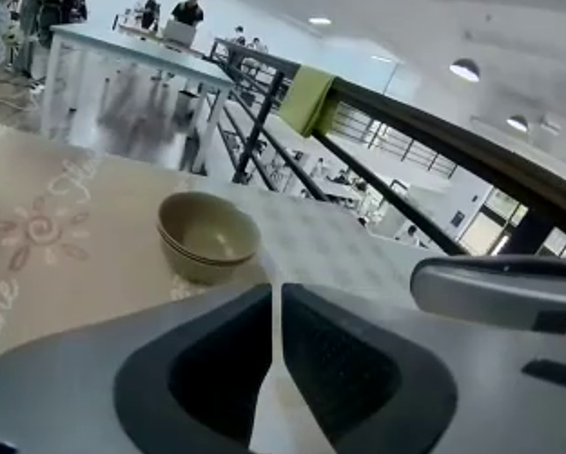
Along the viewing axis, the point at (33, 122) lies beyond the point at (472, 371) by 1.35 m.
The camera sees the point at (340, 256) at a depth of 0.46 m.
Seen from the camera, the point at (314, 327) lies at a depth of 0.10 m.
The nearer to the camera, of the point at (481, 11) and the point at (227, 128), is the point at (227, 128).
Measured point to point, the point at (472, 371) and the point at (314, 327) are 0.05 m apart.
